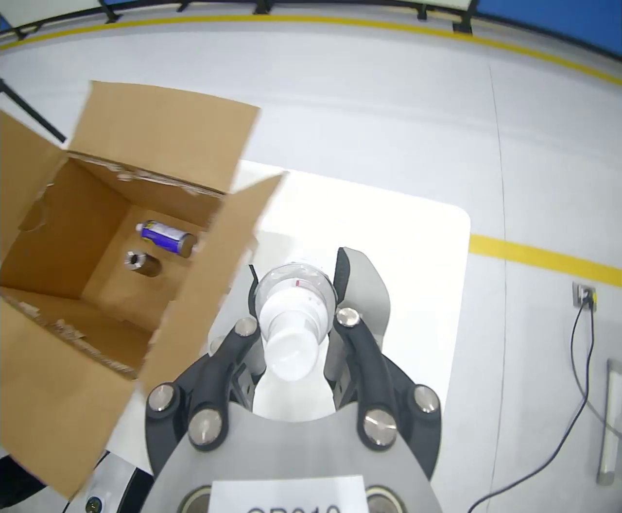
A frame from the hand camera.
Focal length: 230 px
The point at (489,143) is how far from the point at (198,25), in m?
About 2.286 m.
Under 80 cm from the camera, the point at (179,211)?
Yes.
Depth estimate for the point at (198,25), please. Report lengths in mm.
About 1742 mm.
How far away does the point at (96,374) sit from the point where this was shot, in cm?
About 23.1 cm.
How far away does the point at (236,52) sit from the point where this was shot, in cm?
About 159.1 cm.
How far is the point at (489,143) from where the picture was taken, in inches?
About 47.6 in.
